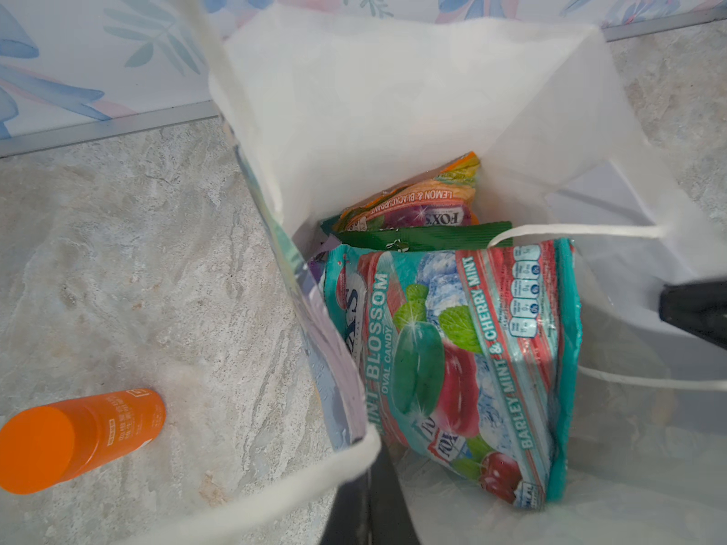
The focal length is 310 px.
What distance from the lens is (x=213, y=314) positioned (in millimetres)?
336

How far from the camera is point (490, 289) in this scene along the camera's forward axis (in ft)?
0.480

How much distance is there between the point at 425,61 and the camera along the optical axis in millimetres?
116

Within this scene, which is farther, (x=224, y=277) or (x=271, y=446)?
(x=224, y=277)

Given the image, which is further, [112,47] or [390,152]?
[112,47]

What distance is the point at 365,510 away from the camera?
6.5cm

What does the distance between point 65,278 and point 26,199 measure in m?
0.102

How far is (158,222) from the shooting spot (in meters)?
0.356

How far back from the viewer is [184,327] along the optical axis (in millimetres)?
332

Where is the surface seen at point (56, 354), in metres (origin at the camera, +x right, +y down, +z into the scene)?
(-0.314, 0.078, 0.320)

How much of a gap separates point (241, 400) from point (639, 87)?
0.667 m

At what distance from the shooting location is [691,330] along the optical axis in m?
0.119

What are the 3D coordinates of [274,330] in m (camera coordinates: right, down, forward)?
(-0.097, 0.060, 0.336)

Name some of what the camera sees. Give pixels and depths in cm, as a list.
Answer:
- orange-capped bottle [76, 438]: 21.1 cm
- teal mint packet [453, 368]: 15.4 cm

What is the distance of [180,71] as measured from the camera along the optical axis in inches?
14.54

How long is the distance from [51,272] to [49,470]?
222mm

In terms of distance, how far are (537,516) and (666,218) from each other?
0.459ft
